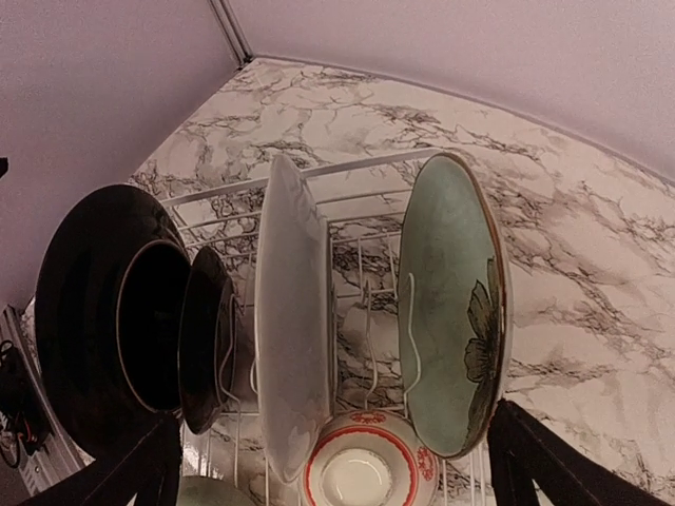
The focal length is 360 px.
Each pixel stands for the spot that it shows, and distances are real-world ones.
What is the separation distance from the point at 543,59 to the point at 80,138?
29.32 inches

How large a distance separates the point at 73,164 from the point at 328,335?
2.061 feet

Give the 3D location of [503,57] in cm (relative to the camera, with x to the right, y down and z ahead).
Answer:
(23.0, -25.3, 39.4)

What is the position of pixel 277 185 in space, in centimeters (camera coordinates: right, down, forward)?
(-2.4, -3.1, 16.8)

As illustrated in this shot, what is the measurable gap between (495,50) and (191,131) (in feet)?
1.660

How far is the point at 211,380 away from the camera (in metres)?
0.234

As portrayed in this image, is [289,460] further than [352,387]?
No

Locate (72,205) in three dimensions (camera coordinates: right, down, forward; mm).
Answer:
(-492, -86, 575)

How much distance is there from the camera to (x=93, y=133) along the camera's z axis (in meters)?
0.554

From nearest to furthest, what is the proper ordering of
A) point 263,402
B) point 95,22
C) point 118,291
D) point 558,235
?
point 263,402 < point 118,291 < point 558,235 < point 95,22

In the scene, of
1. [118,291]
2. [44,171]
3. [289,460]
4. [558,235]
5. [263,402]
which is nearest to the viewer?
[263,402]

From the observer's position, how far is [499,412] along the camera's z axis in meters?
0.086

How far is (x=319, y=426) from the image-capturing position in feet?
0.608

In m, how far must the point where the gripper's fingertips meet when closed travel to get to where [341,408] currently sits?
0.235

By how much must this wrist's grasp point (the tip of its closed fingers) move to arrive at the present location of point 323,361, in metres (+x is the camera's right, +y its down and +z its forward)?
(-0.004, 0.004, 0.085)

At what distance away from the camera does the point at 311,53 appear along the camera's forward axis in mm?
611

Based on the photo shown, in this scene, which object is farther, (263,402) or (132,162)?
(132,162)

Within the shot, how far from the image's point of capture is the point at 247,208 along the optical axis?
1.510 ft

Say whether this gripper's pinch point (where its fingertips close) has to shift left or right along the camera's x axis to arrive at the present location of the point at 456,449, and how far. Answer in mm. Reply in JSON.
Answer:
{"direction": "right", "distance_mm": 66}

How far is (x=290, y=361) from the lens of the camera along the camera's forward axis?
0.149 metres

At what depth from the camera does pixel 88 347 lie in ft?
0.555

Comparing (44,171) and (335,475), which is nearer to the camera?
(335,475)

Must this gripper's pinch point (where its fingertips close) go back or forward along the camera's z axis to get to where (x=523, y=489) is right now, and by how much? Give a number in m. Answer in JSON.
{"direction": "back", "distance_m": 0.021}

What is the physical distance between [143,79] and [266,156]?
34.3cm

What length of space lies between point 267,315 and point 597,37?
0.446 meters

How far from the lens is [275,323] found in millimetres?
141

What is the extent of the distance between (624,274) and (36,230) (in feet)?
2.920
